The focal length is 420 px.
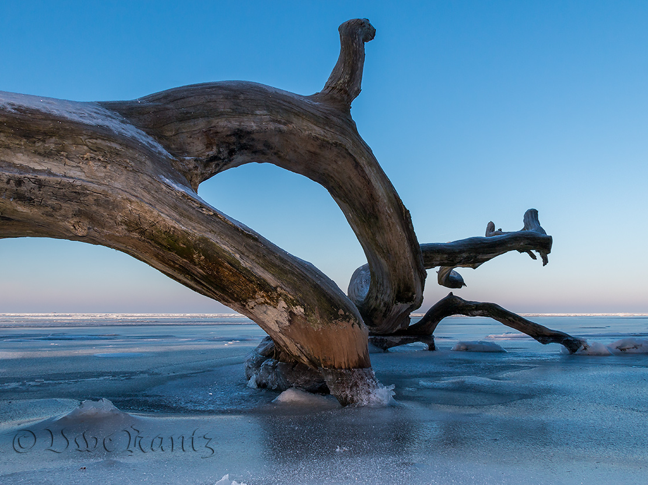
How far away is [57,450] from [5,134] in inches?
56.2

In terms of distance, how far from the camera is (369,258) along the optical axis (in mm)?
4486

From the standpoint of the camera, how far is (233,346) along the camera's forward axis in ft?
22.7

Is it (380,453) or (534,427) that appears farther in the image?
(534,427)

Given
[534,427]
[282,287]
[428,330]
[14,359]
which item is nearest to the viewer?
[534,427]

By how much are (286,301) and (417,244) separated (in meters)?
2.22

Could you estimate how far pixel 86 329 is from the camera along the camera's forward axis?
13.3 meters

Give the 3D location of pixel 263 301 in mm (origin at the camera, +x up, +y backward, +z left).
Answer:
(-331, -2325, 336)

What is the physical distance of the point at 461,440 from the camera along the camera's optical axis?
66.8 inches

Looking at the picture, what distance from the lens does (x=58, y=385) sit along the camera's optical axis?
3239 mm

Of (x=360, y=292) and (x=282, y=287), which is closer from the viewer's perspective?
(x=282, y=287)

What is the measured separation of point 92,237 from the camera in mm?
2256

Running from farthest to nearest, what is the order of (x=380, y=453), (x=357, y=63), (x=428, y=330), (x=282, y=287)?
1. (x=428, y=330)
2. (x=357, y=63)
3. (x=282, y=287)
4. (x=380, y=453)

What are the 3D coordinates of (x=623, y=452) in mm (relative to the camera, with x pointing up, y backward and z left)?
(-794, -1557, -1131)

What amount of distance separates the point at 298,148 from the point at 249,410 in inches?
80.5

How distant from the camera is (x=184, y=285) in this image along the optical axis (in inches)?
96.5

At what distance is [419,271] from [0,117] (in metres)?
3.62

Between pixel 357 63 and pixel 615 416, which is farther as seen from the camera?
pixel 357 63

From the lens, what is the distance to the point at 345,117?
364 centimetres

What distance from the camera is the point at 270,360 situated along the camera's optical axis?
3.11m

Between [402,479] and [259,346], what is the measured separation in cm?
235

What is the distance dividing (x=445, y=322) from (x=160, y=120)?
20206 millimetres

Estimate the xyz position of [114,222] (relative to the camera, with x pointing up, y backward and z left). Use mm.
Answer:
(103, -2124, 1061)
